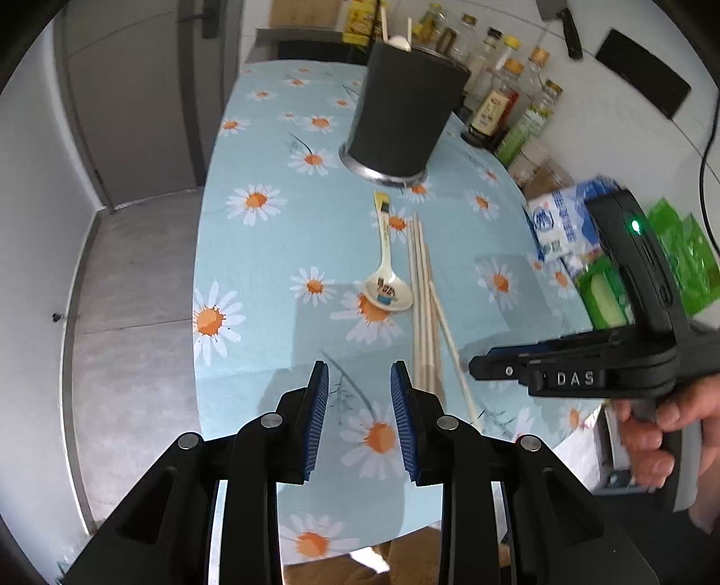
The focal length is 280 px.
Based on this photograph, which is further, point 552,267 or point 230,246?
point 552,267

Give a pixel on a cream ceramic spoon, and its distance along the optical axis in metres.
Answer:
(388,279), 0.245 metres

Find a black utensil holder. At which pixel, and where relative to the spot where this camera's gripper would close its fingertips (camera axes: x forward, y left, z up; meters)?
(402, 119), offset (0.110, -0.042, 0.221)

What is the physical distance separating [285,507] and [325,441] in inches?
2.32

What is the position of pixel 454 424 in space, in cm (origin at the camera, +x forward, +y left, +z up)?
(7.5, -2.8, -3.7)

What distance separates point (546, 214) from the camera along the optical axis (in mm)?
333

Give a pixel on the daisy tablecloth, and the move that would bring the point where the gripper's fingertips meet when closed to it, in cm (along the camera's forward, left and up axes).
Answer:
(269,251), offset (10.4, 8.1, 7.8)

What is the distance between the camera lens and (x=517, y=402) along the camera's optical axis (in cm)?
22.3

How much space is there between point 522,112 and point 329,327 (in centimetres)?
51.2

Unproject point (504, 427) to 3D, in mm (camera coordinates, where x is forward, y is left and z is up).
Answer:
(208, -128, -114)

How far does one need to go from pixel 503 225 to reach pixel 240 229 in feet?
1.08

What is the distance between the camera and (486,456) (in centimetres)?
6.2

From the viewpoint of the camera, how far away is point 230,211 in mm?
245

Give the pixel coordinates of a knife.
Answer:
[572, 38]

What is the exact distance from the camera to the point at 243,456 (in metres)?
0.06

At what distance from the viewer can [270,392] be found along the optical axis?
18.3 cm

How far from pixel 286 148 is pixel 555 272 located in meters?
0.40

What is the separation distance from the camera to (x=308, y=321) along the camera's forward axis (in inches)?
8.44

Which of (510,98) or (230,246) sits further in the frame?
(510,98)

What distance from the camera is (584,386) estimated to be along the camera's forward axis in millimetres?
92

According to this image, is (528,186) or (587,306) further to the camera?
(528,186)
